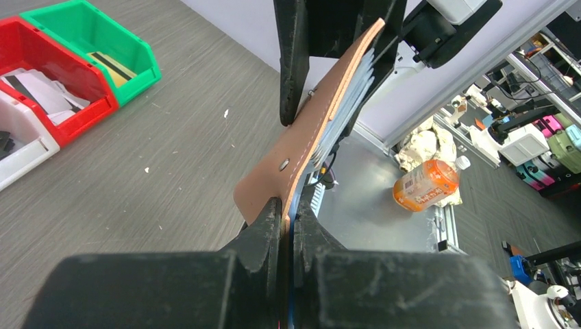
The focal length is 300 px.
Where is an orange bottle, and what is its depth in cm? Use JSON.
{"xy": [425, 186], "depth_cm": 74.9}
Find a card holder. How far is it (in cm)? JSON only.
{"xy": [302, 137], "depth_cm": 14.0}
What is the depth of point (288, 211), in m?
0.117
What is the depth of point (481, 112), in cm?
127.7
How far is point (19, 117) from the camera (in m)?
0.382
